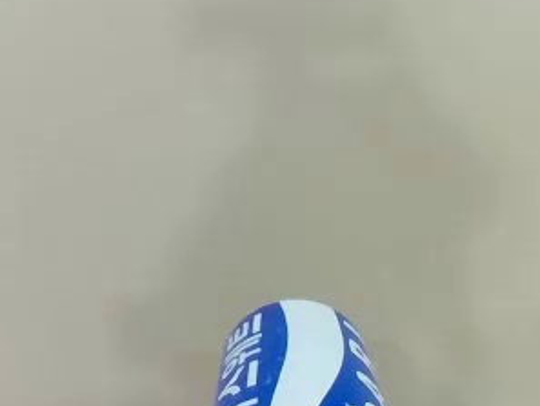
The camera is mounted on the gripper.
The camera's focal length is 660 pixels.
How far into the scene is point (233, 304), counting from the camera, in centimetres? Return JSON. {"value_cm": 26.2}
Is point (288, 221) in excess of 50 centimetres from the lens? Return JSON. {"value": false}
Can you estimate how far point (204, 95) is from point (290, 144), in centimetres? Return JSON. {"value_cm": 3.8}
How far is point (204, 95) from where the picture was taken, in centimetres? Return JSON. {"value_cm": 25.4}
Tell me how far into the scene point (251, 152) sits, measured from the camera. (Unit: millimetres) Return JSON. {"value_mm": 256}
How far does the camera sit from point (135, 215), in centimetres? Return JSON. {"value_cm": 25.7}
